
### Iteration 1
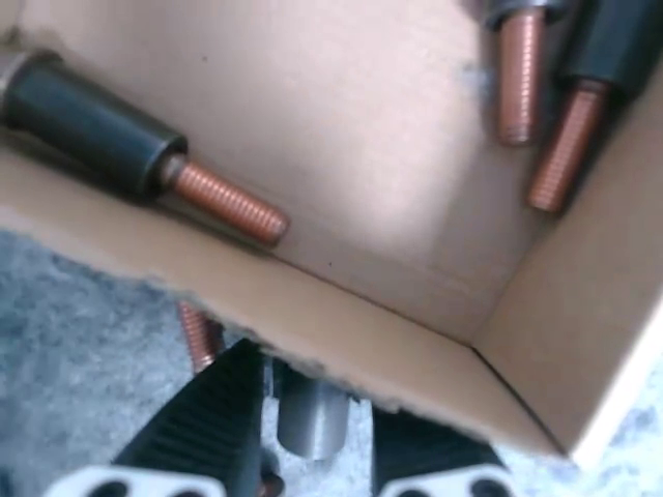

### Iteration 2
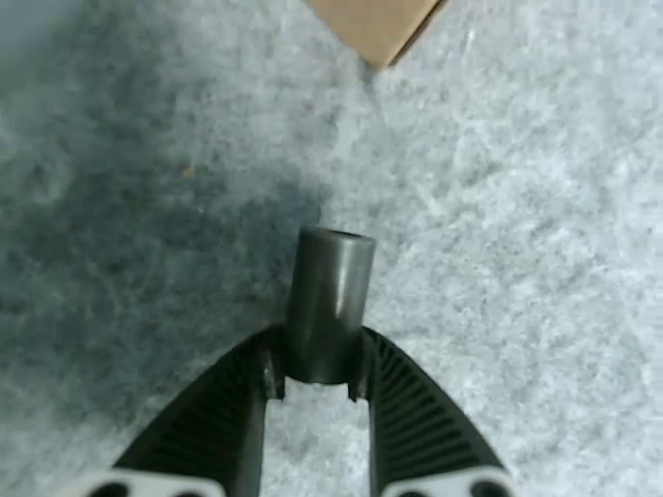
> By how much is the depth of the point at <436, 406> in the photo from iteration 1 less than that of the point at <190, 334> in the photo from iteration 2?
1.8 inches
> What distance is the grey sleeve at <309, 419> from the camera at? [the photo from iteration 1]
5.1 inches
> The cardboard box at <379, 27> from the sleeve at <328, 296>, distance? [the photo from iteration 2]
3.0 inches
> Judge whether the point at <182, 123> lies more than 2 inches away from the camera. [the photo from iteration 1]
yep
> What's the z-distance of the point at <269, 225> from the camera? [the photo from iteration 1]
4.9 inches
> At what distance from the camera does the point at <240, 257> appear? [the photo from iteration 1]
4.7 inches
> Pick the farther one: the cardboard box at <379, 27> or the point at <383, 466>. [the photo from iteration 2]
the cardboard box at <379, 27>
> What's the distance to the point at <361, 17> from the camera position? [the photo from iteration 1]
5.0 inches
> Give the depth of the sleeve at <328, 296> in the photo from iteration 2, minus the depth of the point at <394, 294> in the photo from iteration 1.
-0.9 inches
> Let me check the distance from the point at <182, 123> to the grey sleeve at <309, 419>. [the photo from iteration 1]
3.5 inches
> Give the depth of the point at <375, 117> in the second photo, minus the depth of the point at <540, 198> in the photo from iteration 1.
1.1 inches
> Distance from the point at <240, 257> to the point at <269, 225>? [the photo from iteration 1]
0.5 inches
